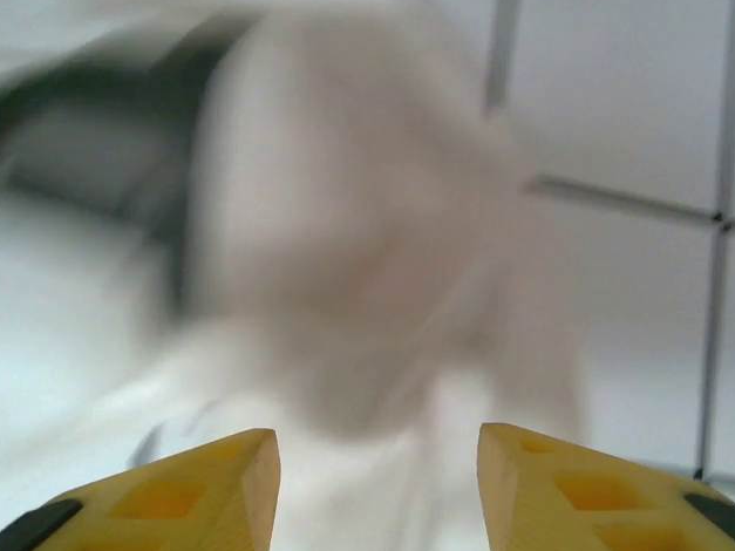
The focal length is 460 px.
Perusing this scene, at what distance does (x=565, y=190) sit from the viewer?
17.7cm

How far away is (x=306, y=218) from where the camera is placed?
163 millimetres

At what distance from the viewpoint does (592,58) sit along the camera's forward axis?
0.184 meters

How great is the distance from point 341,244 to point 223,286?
4.3 cm

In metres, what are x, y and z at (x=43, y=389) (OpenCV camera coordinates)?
(-0.105, 0.037, 0.147)

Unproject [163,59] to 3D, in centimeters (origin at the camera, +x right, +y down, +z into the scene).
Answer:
(-7.2, -7.6, 16.2)

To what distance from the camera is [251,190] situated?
16.2 cm

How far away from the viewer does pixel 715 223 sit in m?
0.184

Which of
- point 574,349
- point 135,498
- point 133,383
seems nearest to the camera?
point 135,498

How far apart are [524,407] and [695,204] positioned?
0.107 m

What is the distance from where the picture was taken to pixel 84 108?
0.516 feet

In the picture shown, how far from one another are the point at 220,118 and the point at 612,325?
0.163 m

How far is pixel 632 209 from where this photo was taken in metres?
0.180

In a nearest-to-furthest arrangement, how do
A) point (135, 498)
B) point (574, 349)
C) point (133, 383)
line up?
1. point (135, 498)
2. point (133, 383)
3. point (574, 349)

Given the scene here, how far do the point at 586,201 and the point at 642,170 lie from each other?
28 millimetres

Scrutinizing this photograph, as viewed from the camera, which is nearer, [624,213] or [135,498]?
[135,498]

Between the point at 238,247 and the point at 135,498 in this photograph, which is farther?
the point at 238,247

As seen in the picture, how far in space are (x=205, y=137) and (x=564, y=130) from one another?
134 mm

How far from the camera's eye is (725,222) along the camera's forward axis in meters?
0.184

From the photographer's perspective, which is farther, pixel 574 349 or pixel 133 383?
pixel 574 349

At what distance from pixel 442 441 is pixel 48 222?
0.502 ft

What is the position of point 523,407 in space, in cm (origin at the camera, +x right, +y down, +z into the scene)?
(5.6, 4.8, 16.7)

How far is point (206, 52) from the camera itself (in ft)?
0.540
